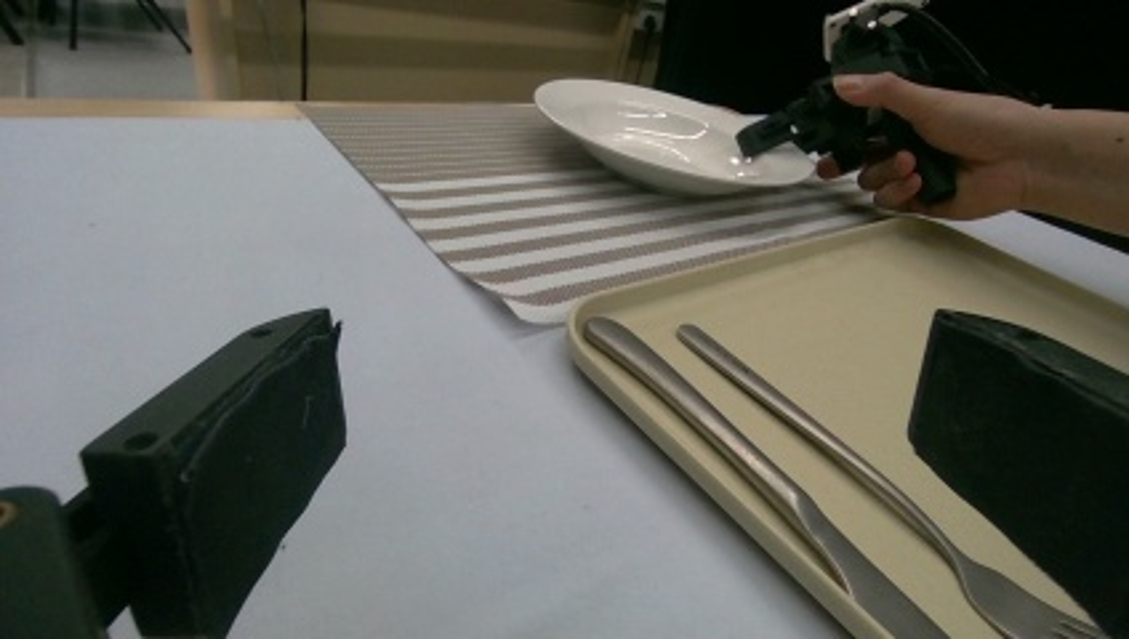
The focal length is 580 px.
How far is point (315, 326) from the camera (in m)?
0.080
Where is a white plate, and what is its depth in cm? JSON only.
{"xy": [661, 137], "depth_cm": 50.1}
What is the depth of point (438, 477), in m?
0.174
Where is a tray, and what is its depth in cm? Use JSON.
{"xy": [821, 304], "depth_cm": 31.6}
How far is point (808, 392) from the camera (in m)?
0.245
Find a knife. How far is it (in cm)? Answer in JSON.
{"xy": [880, 597], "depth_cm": 16.0}
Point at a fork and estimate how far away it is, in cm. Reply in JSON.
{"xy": [1018, 613], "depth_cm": 16.7}
